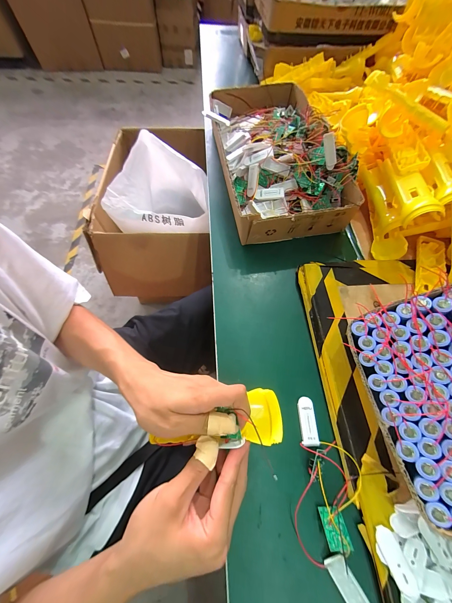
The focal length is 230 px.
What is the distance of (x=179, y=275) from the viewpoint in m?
0.810

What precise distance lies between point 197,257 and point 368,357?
611 millimetres

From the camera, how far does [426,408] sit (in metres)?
0.231

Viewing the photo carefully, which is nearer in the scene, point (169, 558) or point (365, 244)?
point (169, 558)

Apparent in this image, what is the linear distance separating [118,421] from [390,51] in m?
1.092

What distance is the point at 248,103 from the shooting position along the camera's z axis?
1.837 ft

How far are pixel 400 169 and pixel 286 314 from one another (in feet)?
1.046

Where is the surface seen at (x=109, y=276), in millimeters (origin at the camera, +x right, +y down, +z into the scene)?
(-411, -89, 793)

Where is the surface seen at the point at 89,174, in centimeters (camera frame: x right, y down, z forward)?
(-96.5, -89.6, 159.2)

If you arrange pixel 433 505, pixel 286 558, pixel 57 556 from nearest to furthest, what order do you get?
pixel 433 505 < pixel 286 558 < pixel 57 556

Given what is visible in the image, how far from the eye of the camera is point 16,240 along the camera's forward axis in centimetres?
26.9

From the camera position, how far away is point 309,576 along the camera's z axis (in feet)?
0.788

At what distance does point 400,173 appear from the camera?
0.388 m

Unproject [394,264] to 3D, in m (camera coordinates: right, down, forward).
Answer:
(0.304, -0.066, 0.406)

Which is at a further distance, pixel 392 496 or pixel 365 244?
pixel 365 244

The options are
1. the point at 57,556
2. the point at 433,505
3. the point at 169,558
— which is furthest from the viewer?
the point at 57,556

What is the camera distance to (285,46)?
2.048 ft

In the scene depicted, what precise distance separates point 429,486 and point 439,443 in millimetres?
40

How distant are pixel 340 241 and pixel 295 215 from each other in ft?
0.453

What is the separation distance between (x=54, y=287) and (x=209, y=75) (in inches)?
42.55

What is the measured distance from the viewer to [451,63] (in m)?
0.442

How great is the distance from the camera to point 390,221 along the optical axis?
1.312 ft

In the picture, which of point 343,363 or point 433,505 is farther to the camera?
point 343,363
